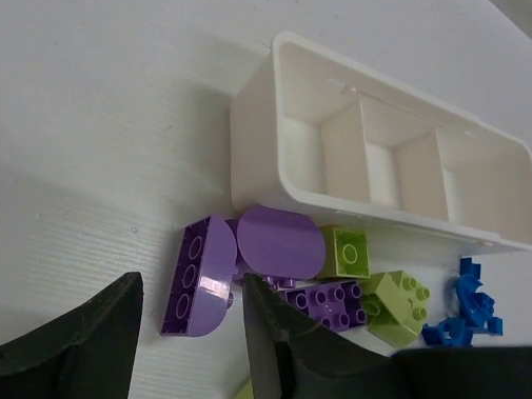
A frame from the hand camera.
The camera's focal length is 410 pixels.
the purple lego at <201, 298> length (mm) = 62
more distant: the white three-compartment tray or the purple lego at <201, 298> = white three-compartment tray
